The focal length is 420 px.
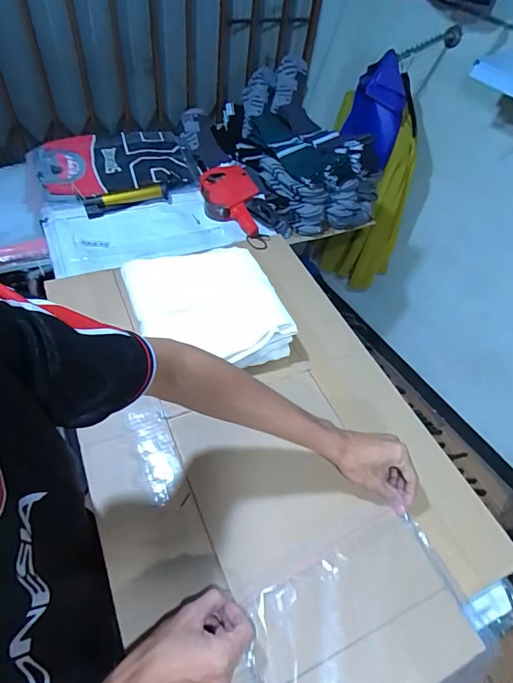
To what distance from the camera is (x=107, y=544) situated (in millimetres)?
534

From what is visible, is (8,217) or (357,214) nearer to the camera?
(8,217)

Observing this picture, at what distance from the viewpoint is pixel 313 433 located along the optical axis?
55.0 cm

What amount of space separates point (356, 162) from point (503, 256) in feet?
2.91

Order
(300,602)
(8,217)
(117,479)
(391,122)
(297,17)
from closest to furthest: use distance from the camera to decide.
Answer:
1. (300,602)
2. (117,479)
3. (8,217)
4. (391,122)
5. (297,17)

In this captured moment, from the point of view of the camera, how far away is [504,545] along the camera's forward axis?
57.1 centimetres

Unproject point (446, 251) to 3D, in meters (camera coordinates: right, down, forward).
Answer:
(0.805, -0.381, 1.795)

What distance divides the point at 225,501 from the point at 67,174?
2.917 ft

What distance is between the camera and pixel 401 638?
49.3 centimetres

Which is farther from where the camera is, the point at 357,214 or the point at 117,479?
the point at 357,214

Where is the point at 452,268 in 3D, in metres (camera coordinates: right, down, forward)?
(0.833, -0.312, 1.796)

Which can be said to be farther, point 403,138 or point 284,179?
point 403,138

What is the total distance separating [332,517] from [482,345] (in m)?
1.50

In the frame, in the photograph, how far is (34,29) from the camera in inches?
61.19

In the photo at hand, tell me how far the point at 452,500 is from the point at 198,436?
1.238 ft

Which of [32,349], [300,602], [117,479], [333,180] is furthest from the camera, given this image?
[333,180]

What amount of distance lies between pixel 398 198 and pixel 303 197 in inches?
22.30

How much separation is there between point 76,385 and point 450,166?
68.63 inches

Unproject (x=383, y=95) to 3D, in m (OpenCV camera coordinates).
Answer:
(0.427, -0.831, 1.426)

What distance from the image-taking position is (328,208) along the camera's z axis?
3.822 ft

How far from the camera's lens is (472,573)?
1.840ft

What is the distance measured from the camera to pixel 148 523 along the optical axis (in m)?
0.56

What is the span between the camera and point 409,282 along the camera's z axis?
192.3 cm
